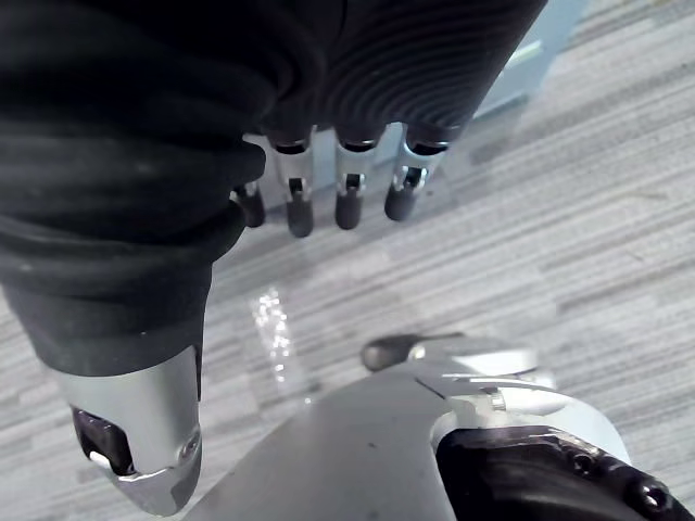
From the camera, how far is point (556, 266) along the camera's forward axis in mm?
501

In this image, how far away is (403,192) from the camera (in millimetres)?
173

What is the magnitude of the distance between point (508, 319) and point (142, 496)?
0.53 metres

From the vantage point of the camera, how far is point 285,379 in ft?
1.92

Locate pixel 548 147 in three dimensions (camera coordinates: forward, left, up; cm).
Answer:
(50.5, -32.3, 19.4)

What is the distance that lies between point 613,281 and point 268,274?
548mm

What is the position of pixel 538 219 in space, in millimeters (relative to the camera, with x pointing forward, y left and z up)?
(505, -306, 83)

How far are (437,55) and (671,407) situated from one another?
66.5 centimetres

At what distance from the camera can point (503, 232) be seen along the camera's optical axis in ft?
1.69

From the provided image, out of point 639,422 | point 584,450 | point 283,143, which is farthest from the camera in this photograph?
point 639,422

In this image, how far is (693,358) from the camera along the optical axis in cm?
46.4

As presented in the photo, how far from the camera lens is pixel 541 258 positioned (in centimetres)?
50.4

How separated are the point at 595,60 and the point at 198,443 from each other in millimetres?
697

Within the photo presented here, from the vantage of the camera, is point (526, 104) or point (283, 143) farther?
point (526, 104)

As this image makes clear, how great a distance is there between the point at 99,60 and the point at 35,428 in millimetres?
1041

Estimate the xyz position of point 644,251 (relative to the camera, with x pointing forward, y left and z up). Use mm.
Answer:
(483, -453, 33)

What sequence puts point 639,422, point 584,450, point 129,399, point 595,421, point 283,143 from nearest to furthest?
1. point 129,399
2. point 283,143
3. point 584,450
4. point 595,421
5. point 639,422

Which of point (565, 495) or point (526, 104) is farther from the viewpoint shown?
point (526, 104)

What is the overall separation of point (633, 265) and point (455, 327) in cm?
27.3

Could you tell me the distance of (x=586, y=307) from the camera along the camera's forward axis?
1.624 ft

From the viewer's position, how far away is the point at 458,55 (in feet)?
0.21

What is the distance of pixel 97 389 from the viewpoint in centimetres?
6.6

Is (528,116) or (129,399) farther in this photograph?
(528,116)
